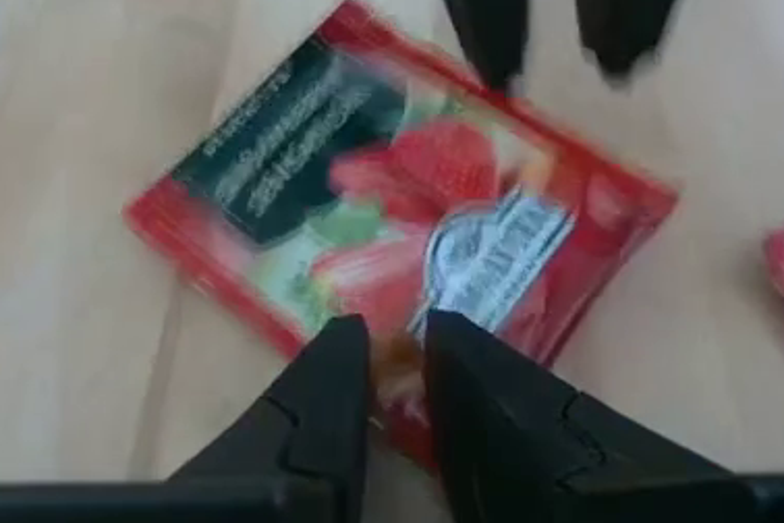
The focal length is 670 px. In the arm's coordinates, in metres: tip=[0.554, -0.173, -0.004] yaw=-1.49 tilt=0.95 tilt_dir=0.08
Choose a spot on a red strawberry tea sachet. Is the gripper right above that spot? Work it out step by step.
Red strawberry tea sachet: pixel (364, 187)
Where the gripper would land: (389, 329)
Offset right in the image: about -0.004 m
Offset up in the image: about 0.021 m
Image right, in the arm's axes = (cos(yaw), sin(yaw)) = (cos(-1.49), sin(-1.49)) = (0.081, -0.997)
Image up, in the arm's axes = (-sin(yaw), cos(yaw)) = (0.997, 0.081)
Move = offset right * image right + offset up * image up = -0.004 * (0.081, -0.997) + 0.021 * (0.997, 0.081) = (0.021, 0.006) m
Target = tip + move = (0.554, -0.173) + (0.021, 0.006) = (0.575, -0.167) m
Length of the move = sqrt(0.021^2 + 0.006^2) = 0.022 m
Lined up (within 0.02 m)? 0.022 >= 0.02, so no
